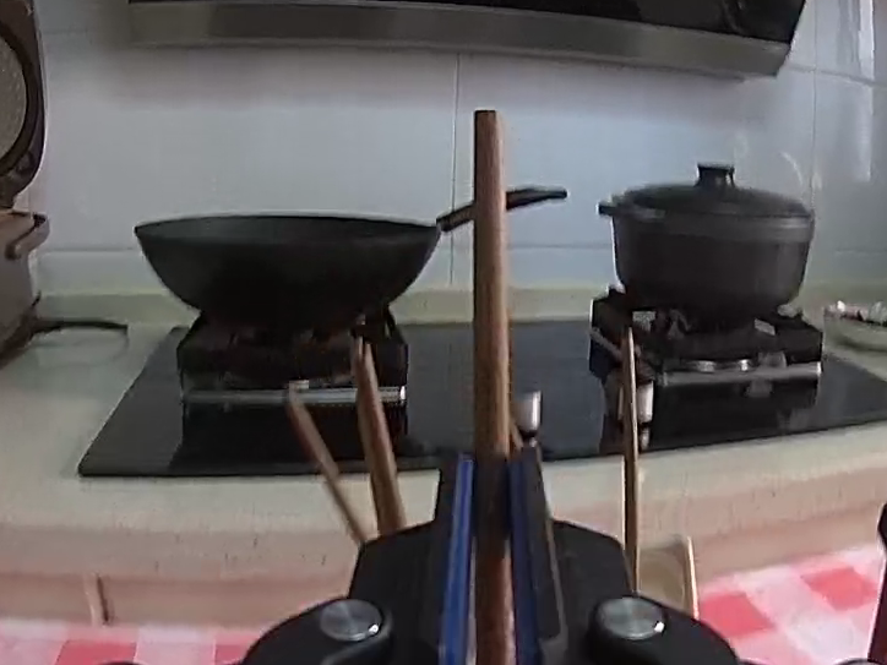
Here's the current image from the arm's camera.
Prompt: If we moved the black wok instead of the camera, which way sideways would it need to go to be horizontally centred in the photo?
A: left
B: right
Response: B

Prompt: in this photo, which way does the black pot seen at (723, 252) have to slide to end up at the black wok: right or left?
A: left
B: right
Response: A

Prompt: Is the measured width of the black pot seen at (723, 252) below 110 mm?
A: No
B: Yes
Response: A

